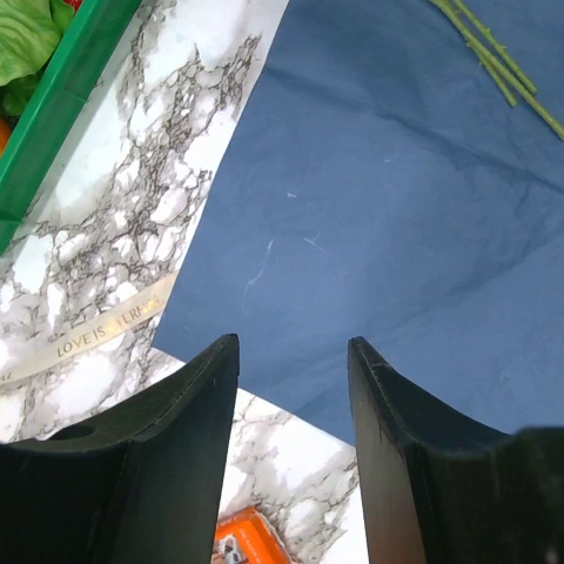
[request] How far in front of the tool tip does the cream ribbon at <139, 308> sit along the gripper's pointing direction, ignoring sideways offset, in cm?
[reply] 17.5
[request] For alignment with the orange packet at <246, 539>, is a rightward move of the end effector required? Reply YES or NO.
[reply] NO
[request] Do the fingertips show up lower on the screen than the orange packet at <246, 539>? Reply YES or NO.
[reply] NO
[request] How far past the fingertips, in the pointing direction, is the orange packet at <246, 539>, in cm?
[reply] 0.6
